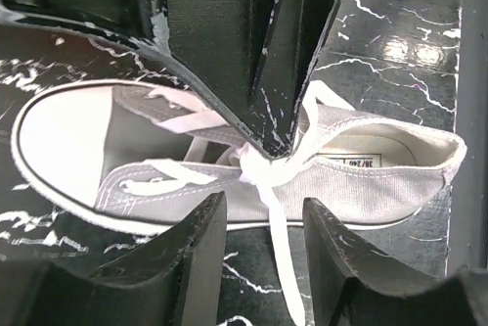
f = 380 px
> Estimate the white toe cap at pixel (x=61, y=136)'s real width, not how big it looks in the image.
4.9cm
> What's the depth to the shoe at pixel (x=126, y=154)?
21.2cm
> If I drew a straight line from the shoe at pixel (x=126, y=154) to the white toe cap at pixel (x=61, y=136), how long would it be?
3.7cm
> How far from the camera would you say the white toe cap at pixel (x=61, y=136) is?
21.0cm
